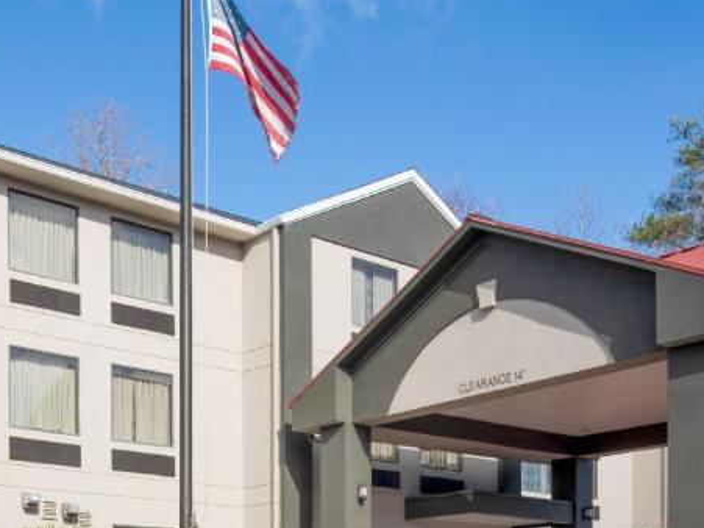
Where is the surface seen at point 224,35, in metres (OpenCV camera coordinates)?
(-1.67, -2.99, 18.54)

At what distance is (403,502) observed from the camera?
3253 centimetres

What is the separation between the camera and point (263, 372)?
1192 inches

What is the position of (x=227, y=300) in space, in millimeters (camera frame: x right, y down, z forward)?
(-2693, 792, 30689)

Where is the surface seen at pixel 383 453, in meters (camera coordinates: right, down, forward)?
(0.68, 4.22, 32.09)

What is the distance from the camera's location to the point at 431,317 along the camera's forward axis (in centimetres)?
2573

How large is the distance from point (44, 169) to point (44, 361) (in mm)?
3641

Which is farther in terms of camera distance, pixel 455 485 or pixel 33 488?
pixel 455 485

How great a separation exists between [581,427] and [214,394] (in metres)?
7.77

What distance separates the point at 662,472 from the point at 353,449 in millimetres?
16831

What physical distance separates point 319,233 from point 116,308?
5208 millimetres

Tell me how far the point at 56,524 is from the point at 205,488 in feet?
13.3

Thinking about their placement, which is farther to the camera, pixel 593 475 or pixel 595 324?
pixel 593 475

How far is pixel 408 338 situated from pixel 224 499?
6334 mm

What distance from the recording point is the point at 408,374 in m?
26.2

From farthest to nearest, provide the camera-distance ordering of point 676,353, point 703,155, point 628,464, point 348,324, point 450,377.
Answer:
point 703,155
point 628,464
point 348,324
point 450,377
point 676,353

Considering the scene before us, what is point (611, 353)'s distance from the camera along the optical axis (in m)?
22.3

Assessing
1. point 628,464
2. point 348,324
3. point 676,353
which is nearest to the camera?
point 676,353

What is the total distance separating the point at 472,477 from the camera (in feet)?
113

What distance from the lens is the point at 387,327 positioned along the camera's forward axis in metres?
26.5

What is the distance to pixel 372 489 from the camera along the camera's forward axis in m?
31.6

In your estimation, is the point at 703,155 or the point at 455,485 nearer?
the point at 455,485

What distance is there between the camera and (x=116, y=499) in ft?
90.8
